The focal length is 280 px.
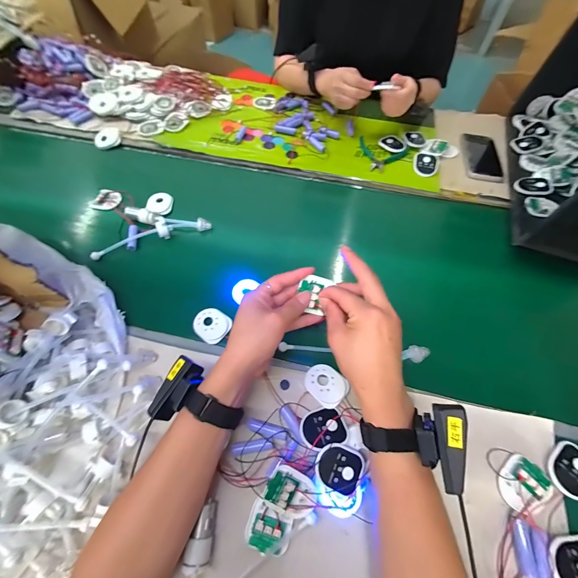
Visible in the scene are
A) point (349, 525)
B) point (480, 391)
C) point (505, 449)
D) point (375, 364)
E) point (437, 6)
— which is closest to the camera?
point (375, 364)

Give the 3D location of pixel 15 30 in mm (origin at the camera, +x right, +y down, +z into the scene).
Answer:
(-683, -645, 701)

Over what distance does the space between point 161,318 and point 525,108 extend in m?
1.065

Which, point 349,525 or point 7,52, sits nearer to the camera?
point 349,525

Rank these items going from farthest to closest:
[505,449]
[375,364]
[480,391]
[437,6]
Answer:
[480,391] → [437,6] → [505,449] → [375,364]

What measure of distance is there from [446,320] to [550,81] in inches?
26.11

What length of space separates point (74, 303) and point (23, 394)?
13.3 centimetres

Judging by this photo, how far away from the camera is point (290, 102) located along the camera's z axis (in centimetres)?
74.0

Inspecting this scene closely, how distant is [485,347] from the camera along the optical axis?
2.898ft

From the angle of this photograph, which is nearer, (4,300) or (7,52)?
(4,300)

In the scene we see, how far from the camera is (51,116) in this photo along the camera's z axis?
0.717 metres

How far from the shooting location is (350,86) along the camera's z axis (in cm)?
60.3

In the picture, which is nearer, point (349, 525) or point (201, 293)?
point (349, 525)

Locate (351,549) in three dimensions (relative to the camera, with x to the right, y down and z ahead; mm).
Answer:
(70, 288, 312)

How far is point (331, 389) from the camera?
1.240 ft

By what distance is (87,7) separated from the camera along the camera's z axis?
3.473 feet

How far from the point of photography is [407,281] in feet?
3.343

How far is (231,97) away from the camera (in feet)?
2.505

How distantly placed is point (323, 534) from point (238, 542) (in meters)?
0.099

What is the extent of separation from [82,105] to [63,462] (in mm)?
814

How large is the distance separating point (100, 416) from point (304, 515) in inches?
10.98

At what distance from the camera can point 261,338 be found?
0.312m

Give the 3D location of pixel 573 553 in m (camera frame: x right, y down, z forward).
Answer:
(0.303, 0.281, 0.299)
